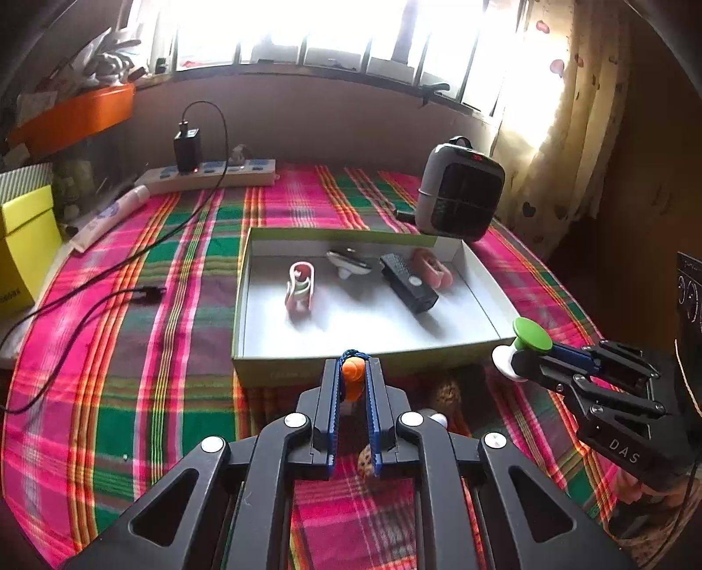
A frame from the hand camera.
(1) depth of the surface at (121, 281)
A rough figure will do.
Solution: 202 millimeters.
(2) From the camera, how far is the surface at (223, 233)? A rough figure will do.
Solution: 283 millimeters.
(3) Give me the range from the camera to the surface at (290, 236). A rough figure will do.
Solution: 255 millimeters.
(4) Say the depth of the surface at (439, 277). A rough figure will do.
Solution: 270 millimeters.
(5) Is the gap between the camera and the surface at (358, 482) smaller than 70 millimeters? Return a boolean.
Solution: False
